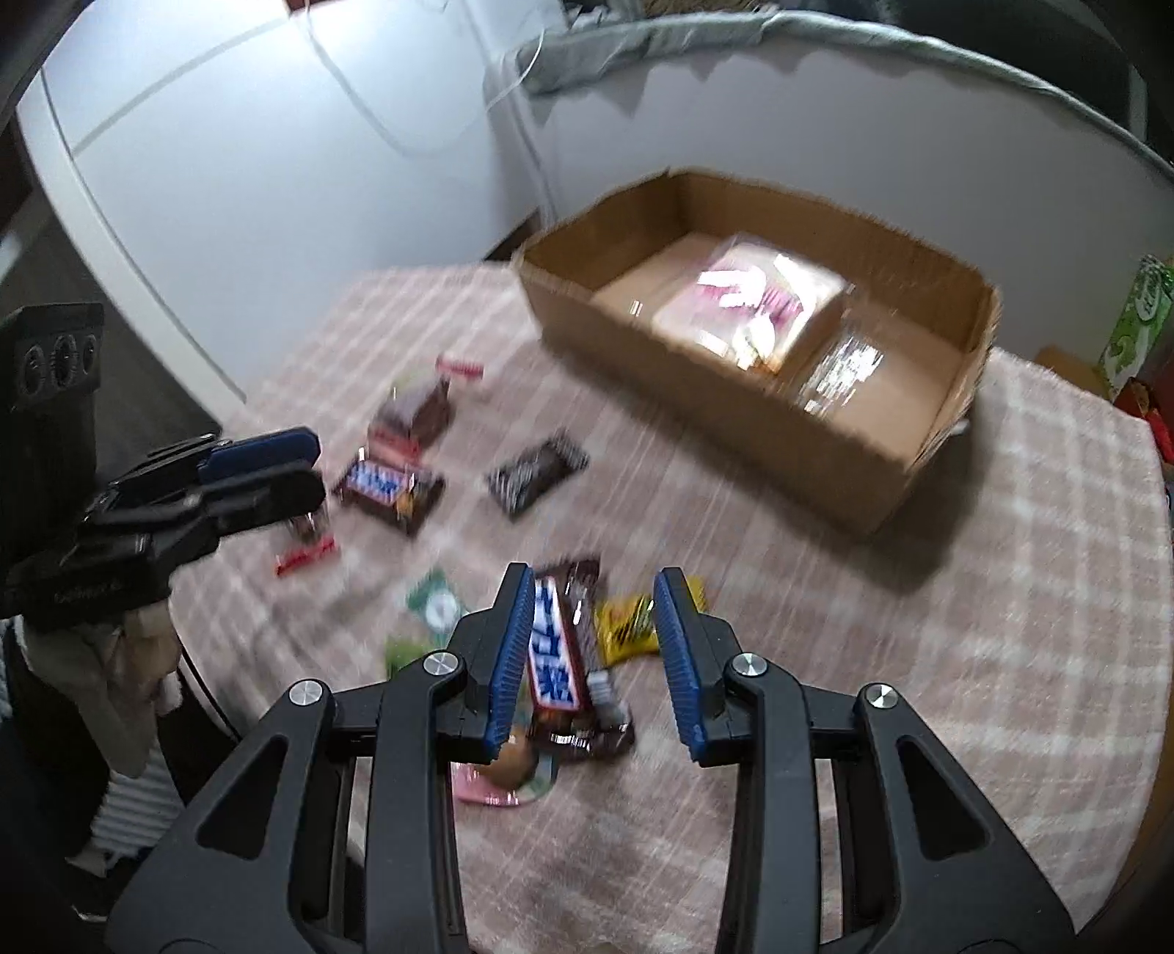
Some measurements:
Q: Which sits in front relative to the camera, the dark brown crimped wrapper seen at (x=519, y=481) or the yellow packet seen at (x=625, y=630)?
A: The yellow packet
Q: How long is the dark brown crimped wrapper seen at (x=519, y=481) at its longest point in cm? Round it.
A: 5 centimeters
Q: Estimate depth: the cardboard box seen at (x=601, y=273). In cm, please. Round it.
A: 31 centimeters
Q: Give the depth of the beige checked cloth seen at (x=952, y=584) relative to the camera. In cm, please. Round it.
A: 15 centimeters
